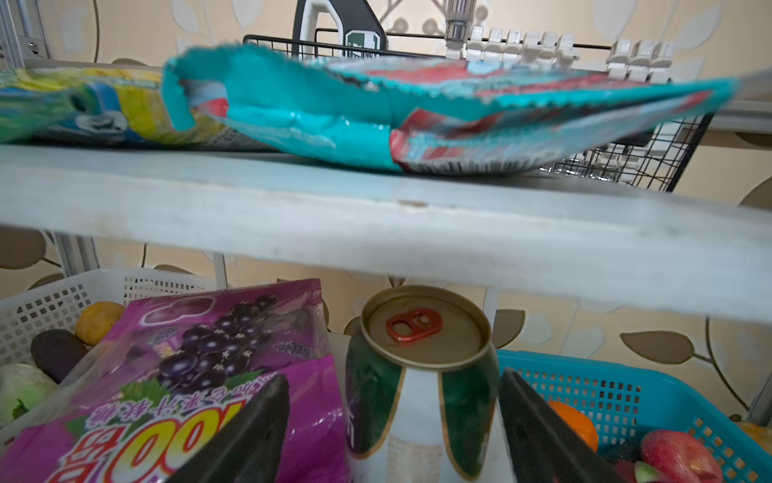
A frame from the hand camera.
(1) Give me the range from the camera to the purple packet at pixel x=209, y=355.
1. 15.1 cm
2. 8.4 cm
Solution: 1
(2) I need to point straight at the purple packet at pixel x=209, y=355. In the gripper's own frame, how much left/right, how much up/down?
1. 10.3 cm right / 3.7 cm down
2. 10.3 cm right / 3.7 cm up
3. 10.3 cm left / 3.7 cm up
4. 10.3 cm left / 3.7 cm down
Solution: 4
